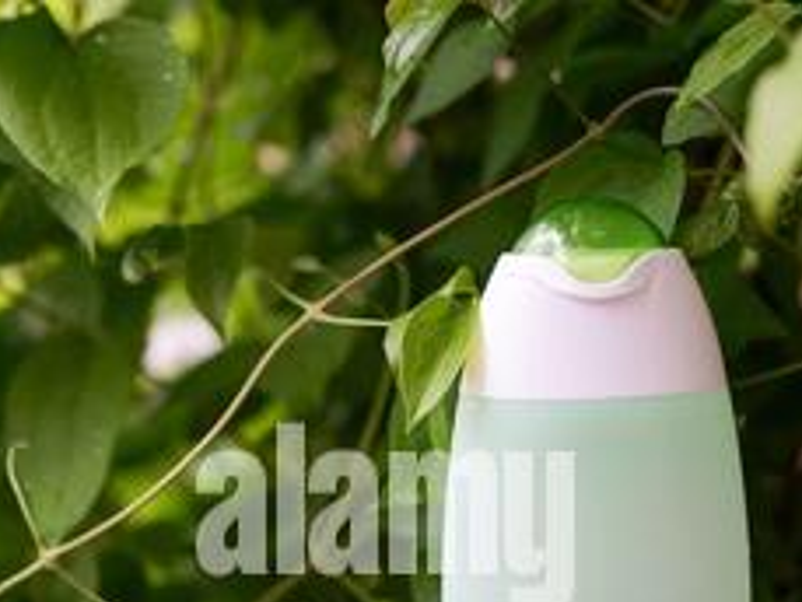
Prompt: Depth of the green flip-top lid at 593,236 from the viewer?
Options: 49.0 inches | 13.2 inches | 25.5 inches
Response: 25.5 inches

Prompt: Which sits in front relative to the camera, the point at 208,414 or the twisting vine stem at 292,330?
Options: the twisting vine stem at 292,330 | the point at 208,414
Response: the twisting vine stem at 292,330

Prompt: I'm wondering how far the green flip-top lid at 593,236 is from the heart-shaped leaf at 85,99.
Options: 3.6 inches | 8.6 inches | 5.6 inches | 13.3 inches
Response: 5.6 inches

Prompt: Distance of the heart-shaped leaf at 85,99 from the lens?
Options: 14.5 inches | 27.8 inches
Response: 27.8 inches

Prompt: Need the farther of the point at 478,498 and the point at 92,442 from the camera.
Options: the point at 92,442 | the point at 478,498
Response: the point at 92,442

